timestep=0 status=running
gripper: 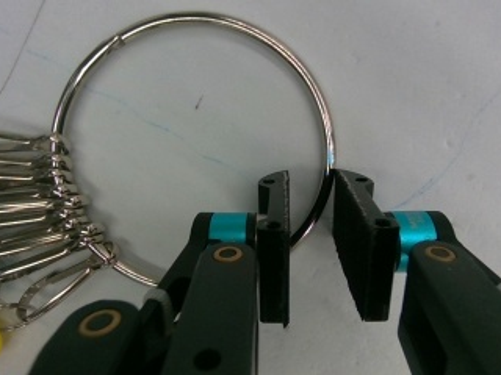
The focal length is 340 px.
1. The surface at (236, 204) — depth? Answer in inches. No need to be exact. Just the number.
4
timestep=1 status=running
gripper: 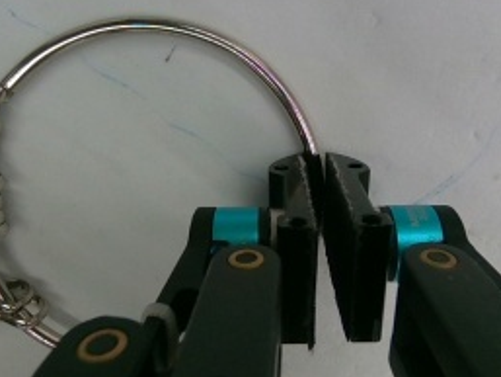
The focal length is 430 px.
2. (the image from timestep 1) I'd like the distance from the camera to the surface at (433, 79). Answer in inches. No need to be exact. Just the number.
4
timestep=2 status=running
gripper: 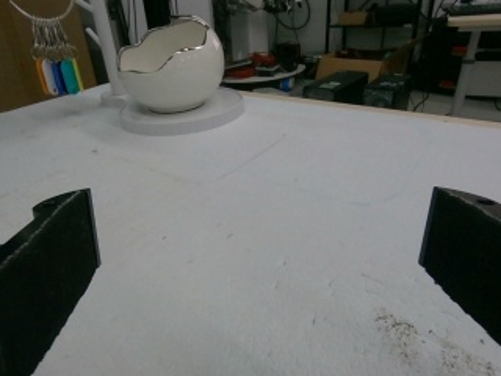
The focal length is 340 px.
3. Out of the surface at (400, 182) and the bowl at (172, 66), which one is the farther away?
bowl at (172, 66)
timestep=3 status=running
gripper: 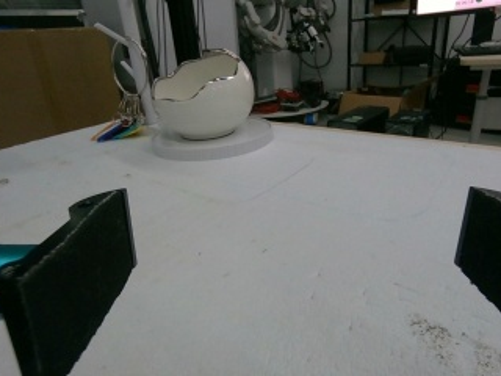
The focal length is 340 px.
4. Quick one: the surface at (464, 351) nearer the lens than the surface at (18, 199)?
yep
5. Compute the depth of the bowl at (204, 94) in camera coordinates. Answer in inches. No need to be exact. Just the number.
16
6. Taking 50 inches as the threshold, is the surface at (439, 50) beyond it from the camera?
yep
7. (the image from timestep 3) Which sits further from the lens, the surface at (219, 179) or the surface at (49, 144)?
surface at (49, 144)
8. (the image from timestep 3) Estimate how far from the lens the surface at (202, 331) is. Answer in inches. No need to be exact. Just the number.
7
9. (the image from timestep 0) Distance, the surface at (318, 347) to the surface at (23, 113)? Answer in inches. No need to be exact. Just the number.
5
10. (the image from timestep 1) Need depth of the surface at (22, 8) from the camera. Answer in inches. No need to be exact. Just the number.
4
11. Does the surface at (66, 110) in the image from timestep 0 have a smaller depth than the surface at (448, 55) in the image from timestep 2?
yep
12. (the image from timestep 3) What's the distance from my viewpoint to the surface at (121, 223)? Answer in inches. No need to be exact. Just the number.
3
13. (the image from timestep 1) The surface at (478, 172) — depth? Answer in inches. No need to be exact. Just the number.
4
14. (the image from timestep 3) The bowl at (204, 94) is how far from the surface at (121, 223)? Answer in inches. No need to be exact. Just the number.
13
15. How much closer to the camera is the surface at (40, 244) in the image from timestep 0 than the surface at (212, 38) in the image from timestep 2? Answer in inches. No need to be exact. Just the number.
11
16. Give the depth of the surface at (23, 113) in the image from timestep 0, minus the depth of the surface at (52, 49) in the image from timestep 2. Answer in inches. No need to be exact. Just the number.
-11
